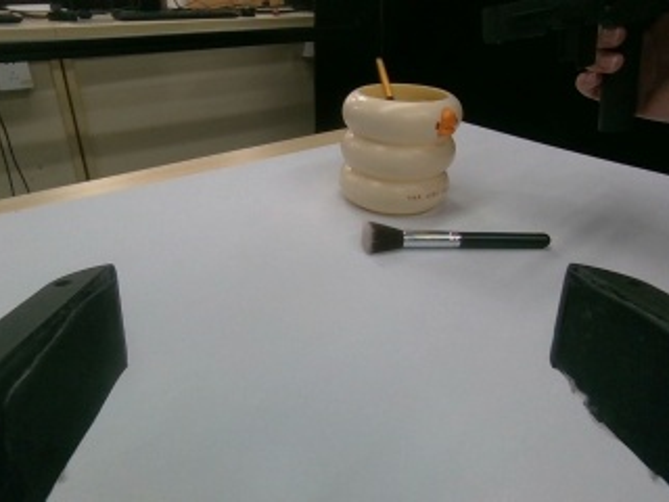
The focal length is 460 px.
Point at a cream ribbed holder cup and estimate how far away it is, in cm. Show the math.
Location: (396, 145)
Endpoints: (341, 145), (454, 152)
Size in the image = √((454 − 341)² + (152 − 145)²) = 113 px
Real size ≈ 9.6 cm
Distance from the camera = focal length × real size / size in the image = 460 × 9.6 / 113 = 39.1 cm
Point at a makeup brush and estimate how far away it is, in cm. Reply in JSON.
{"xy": [383, 239], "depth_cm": 34.9}
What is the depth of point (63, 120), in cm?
139.9
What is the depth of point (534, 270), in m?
0.331
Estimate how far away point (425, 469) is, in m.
0.195
